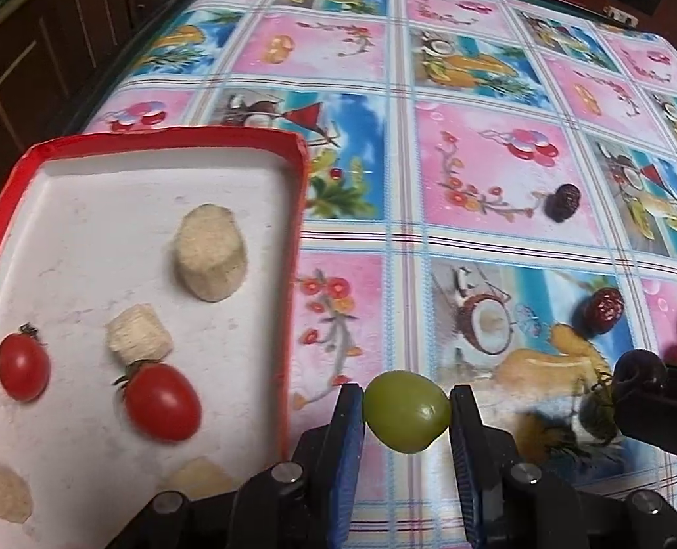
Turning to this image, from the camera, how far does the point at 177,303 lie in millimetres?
188

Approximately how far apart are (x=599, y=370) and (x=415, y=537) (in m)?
0.125

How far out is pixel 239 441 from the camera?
0.158 meters

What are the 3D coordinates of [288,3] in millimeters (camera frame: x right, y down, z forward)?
(-65, -289, 363)

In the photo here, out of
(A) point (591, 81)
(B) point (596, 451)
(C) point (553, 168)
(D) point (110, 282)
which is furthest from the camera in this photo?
(A) point (591, 81)

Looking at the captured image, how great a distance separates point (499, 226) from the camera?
224 mm

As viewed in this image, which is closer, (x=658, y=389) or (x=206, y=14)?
(x=658, y=389)

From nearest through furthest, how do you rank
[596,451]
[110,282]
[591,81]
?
[596,451], [110,282], [591,81]

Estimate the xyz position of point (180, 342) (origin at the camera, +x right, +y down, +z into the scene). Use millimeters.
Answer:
(-75, 31, 179)

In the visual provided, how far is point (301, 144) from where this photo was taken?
0.211m

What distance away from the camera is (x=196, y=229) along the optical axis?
178 millimetres

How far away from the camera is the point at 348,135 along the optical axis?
25.6cm

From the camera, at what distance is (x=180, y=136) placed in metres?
0.215

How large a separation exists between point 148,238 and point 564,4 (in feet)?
2.159

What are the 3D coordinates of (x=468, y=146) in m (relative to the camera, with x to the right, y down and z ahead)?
(0.087, -0.088, 0.257)

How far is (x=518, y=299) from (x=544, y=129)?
0.165 metres

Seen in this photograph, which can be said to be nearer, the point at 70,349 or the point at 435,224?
the point at 70,349

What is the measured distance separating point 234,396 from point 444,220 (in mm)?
145

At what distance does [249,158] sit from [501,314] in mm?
166

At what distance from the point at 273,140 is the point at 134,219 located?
0.301 ft

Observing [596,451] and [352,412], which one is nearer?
[352,412]

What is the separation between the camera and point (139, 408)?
0.457 feet

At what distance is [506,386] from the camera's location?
17.5 cm
